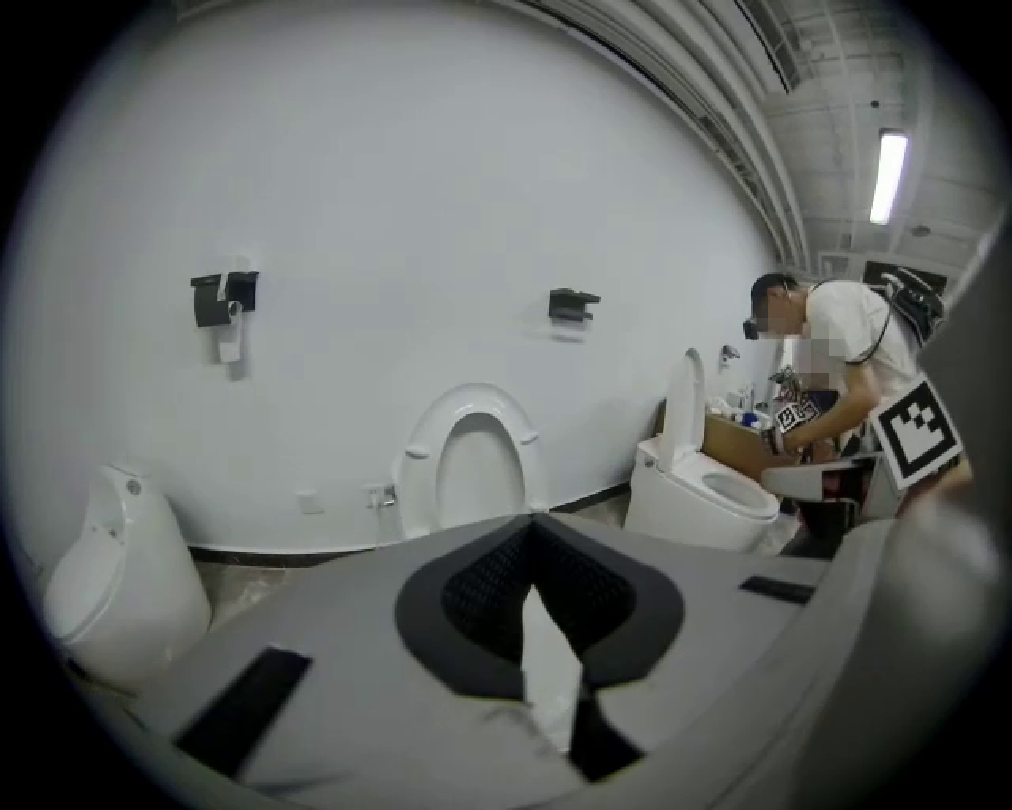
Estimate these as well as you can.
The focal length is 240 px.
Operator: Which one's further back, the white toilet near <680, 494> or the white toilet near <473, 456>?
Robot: Comparing the white toilet near <473, 456> and the white toilet near <680, 494>, the more distant object is the white toilet near <680, 494>.
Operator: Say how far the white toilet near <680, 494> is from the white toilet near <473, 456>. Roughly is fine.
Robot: The straight-line distance between the white toilet near <680, 494> and the white toilet near <473, 456> is 853 mm.
